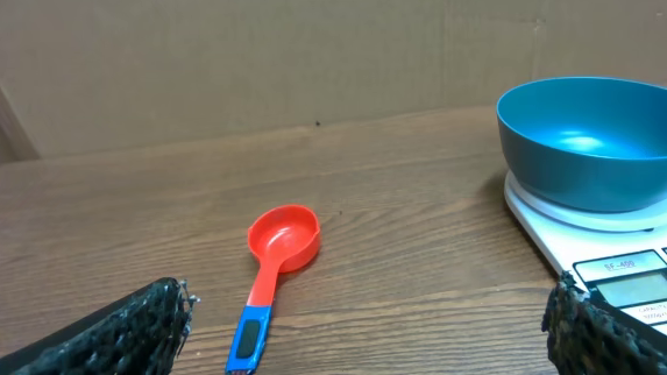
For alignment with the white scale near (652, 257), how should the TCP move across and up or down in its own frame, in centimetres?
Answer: 21.3 cm right, 11.4 cm down
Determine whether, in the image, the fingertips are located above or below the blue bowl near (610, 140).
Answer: below
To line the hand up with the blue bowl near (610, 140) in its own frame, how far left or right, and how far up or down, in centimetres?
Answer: 24.5 cm right, 7.3 cm down
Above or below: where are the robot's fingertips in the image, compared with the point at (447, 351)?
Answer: above
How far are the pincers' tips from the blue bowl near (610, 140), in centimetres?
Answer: approx. 38.4 cm
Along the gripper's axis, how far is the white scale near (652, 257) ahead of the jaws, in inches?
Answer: approx. 6.0 in
